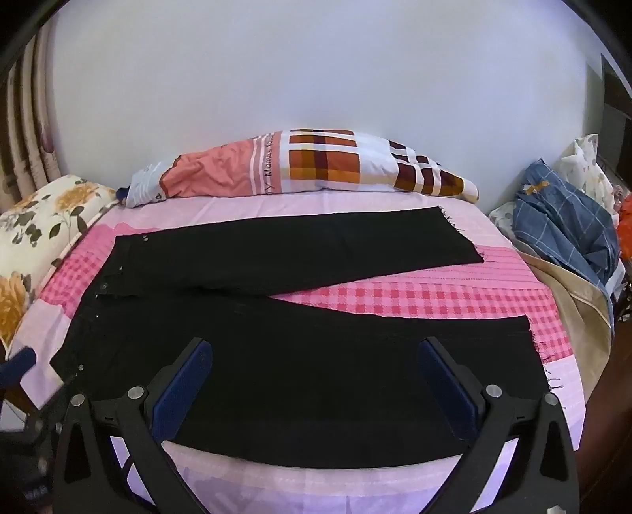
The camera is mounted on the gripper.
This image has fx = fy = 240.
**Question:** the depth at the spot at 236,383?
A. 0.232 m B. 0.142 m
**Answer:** A

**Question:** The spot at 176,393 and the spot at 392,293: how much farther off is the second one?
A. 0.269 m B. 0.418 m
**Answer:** A

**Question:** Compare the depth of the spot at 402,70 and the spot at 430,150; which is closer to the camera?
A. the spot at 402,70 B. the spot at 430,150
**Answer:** A

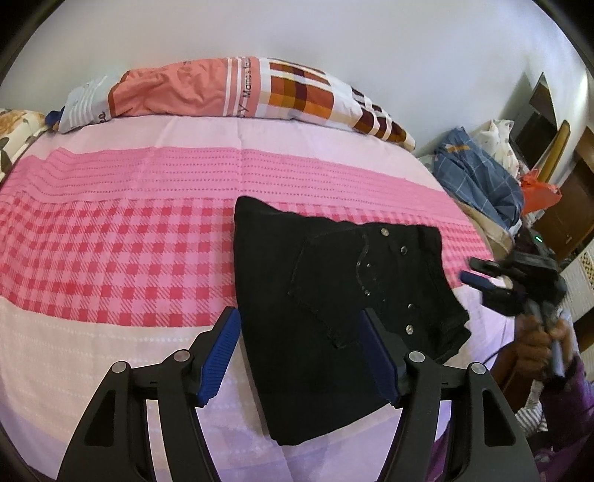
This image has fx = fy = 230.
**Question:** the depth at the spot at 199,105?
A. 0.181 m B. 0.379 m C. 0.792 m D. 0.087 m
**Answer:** B

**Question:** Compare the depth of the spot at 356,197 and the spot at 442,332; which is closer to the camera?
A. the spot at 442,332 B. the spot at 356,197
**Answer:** A

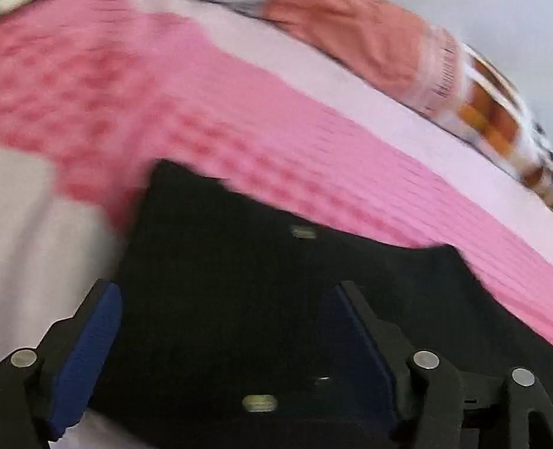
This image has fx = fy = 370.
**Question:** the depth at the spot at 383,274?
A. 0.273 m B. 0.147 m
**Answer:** A

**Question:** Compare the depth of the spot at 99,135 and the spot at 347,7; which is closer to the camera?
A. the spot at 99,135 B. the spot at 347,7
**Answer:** A

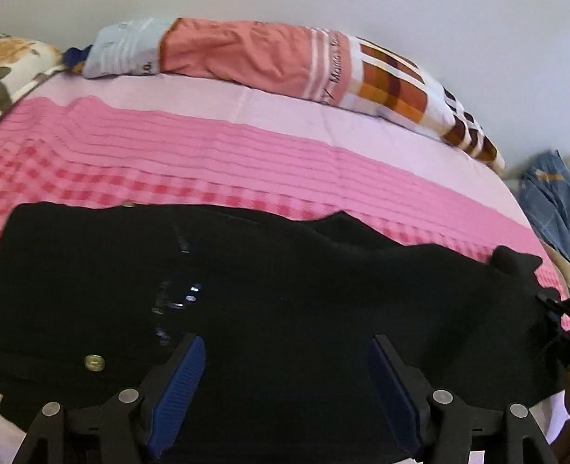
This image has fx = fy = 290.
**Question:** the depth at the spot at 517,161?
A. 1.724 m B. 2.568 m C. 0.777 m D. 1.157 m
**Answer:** C

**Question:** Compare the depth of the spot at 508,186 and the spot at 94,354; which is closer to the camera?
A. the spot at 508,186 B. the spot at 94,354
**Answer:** B

